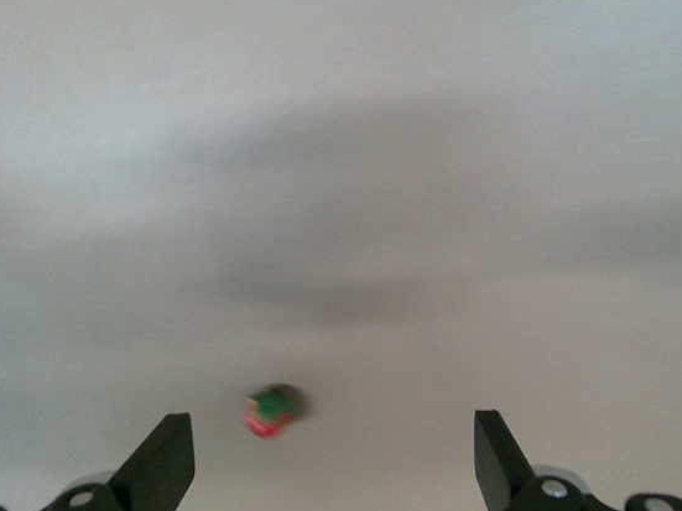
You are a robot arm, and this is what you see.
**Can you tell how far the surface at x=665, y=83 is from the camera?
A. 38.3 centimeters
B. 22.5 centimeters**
B. 22.5 centimeters

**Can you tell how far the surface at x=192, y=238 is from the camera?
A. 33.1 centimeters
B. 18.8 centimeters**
A. 33.1 centimeters

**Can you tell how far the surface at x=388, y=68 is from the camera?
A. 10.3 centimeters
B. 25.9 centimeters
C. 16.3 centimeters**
B. 25.9 centimeters

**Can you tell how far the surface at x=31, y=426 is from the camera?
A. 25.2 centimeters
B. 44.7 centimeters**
B. 44.7 centimeters

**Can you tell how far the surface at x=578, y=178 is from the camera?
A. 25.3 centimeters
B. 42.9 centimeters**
A. 25.3 centimeters

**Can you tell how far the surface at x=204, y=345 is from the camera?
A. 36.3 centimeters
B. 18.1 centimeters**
A. 36.3 centimeters

